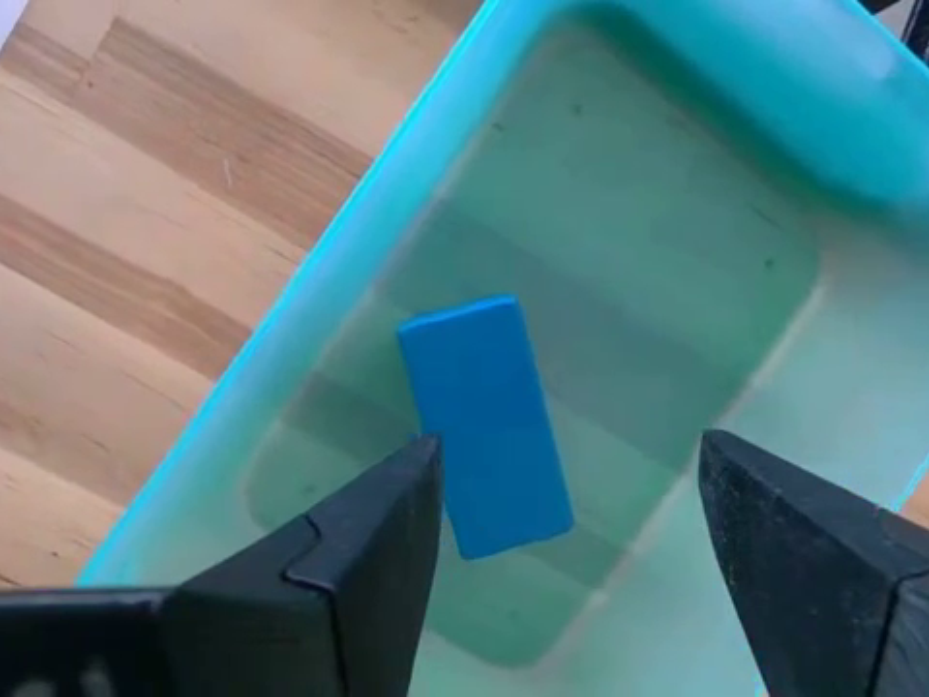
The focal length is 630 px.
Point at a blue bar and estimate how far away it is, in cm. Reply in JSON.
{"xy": [482, 426], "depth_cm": 15.3}
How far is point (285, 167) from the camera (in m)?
0.17
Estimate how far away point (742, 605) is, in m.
0.09
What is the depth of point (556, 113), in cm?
17.9
